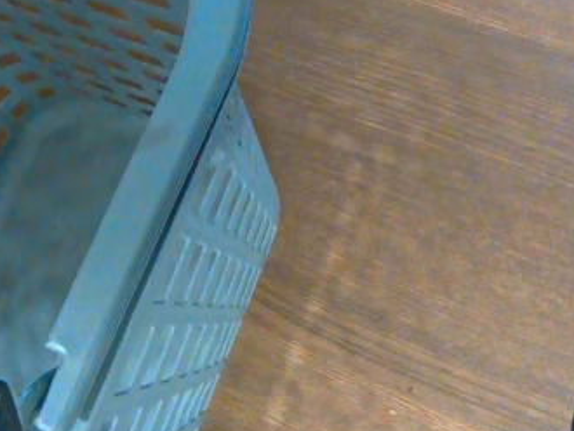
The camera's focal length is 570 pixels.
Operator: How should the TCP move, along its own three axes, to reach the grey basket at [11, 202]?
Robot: 22.7cm to the left; 11.7cm down; 32.6cm forward
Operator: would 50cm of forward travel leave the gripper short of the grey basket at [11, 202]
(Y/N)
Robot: N
